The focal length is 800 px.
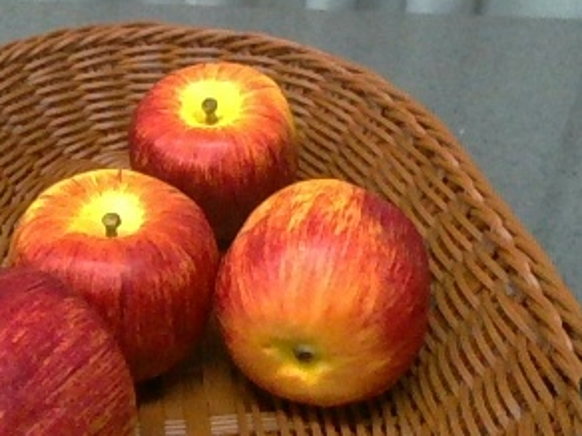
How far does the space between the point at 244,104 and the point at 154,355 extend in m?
0.11

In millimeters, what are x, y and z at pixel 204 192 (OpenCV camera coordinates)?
(-33, -10, 301)

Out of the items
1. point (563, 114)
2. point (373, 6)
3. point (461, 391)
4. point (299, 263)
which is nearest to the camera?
point (299, 263)

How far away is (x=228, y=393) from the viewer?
0.906 feet

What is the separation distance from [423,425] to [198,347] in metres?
0.08

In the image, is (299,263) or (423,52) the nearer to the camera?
(299,263)

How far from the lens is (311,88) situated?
381 millimetres

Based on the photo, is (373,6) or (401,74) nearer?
(401,74)

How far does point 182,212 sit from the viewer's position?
0.26m

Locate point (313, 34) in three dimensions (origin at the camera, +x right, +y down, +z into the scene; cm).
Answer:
(1.6, -13.6, 59.1)

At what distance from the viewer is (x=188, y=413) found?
26.8cm

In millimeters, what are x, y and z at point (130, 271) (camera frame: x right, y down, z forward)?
(-48, 16, 237)

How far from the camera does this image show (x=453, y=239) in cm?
30.0

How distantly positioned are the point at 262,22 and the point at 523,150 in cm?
23.1

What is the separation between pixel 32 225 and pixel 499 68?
40.6 cm

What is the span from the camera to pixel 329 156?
372 millimetres

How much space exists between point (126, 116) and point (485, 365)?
220 millimetres

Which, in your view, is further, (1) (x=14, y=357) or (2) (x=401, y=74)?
(2) (x=401, y=74)

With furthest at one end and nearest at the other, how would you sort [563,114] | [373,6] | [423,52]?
1. [373,6]
2. [423,52]
3. [563,114]

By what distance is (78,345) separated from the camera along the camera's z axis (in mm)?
205

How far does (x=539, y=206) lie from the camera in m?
0.42

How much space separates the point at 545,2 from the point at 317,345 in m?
0.52

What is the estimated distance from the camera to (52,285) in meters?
0.21
